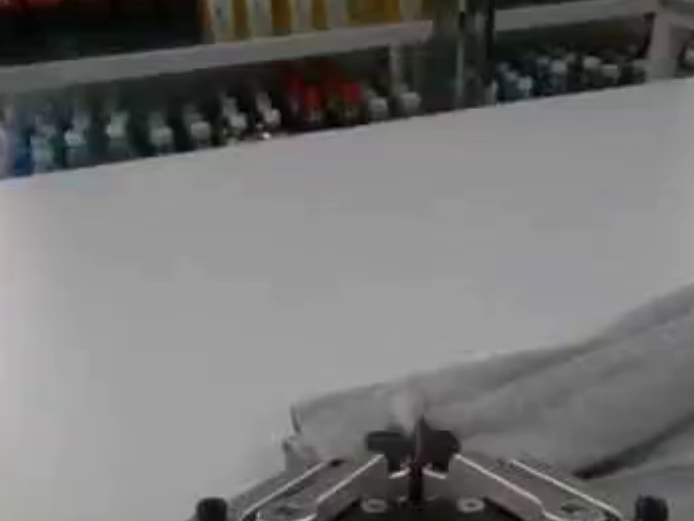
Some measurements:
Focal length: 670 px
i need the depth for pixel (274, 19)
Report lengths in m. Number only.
1.25

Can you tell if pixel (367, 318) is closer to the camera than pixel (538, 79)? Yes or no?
Yes

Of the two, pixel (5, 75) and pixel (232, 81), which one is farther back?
pixel (232, 81)

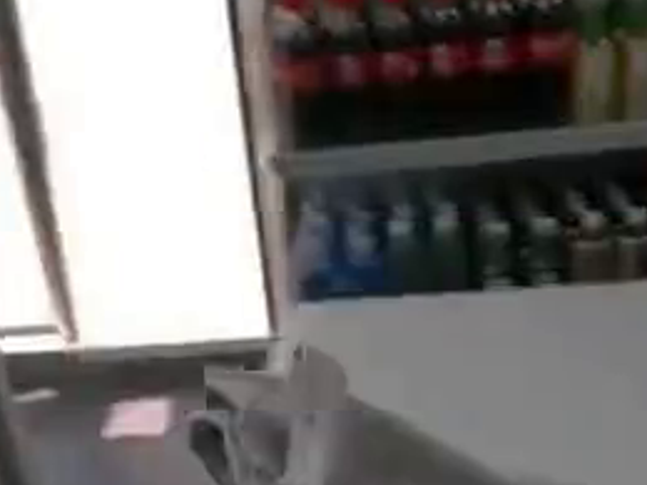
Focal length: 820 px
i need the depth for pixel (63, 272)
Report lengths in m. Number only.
2.12

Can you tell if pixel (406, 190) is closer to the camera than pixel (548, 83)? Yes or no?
No

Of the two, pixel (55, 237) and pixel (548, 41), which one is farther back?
pixel (55, 237)

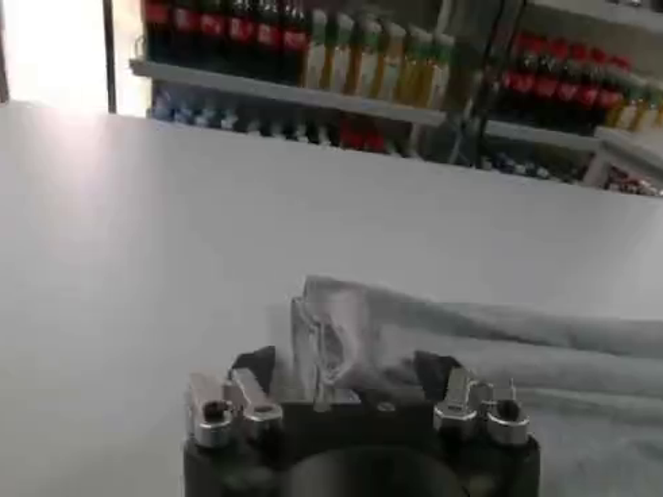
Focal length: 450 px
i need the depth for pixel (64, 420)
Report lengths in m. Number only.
0.18

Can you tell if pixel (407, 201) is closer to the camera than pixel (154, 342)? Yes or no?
No

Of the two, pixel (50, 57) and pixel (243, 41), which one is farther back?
pixel (50, 57)

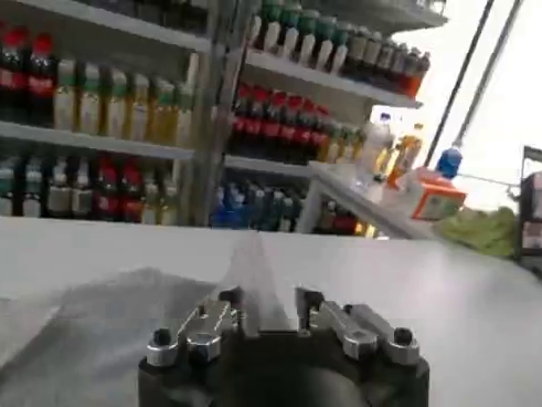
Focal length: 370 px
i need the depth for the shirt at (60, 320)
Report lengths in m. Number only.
0.28

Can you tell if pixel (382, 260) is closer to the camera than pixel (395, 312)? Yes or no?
No

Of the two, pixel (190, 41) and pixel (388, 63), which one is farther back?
pixel (388, 63)

